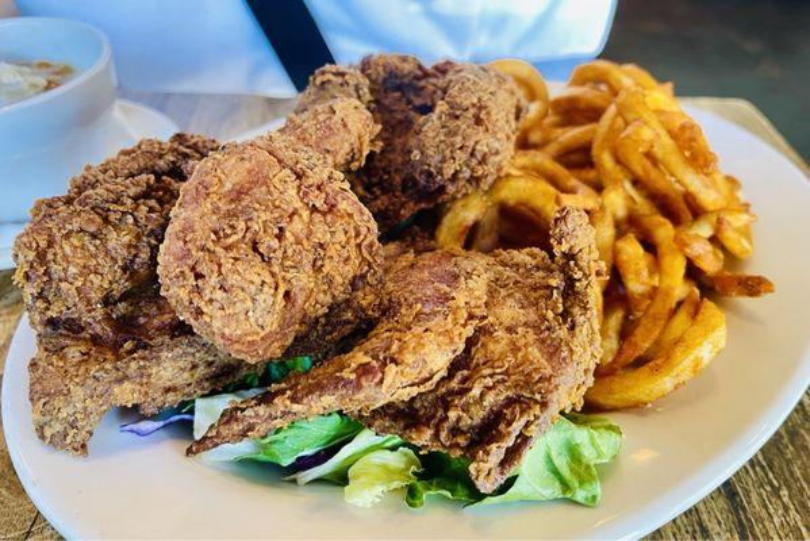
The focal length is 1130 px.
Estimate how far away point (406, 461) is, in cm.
37.9
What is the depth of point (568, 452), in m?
0.37
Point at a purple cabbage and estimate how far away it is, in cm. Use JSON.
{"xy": [153, 424], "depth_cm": 39.3}
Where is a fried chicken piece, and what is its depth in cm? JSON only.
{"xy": [457, 356], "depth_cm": 36.1}
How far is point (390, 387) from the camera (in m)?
0.34
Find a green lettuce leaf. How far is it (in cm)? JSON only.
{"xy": [564, 463], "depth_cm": 36.1}
